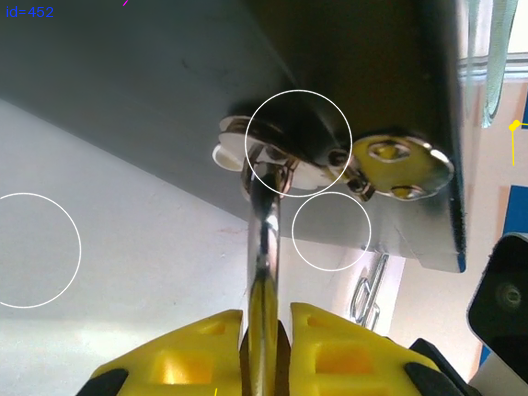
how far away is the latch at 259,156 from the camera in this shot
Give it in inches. 2.6 inches
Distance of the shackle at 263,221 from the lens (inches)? 2.5 inches
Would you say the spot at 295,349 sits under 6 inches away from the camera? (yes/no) Yes
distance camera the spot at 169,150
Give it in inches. 3.5 inches
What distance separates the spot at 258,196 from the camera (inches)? 2.5 inches
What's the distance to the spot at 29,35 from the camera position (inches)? 2.1 inches
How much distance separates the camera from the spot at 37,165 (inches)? 3.7 inches
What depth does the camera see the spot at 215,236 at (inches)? 6.4 inches
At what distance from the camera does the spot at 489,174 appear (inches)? 25.4 inches
